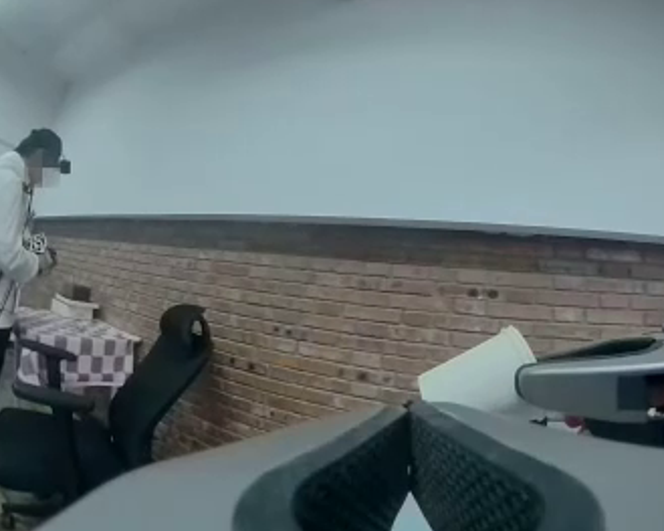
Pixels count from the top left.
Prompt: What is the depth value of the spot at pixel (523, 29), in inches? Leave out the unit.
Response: 37.5

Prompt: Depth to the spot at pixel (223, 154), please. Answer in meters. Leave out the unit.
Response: 1.463

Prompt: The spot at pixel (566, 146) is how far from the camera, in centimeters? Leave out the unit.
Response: 83.0

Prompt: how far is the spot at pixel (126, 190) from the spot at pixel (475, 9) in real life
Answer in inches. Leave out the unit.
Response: 85.9

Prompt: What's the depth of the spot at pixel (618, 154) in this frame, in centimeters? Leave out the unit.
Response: 74.2

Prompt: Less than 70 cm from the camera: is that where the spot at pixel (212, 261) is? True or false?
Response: false

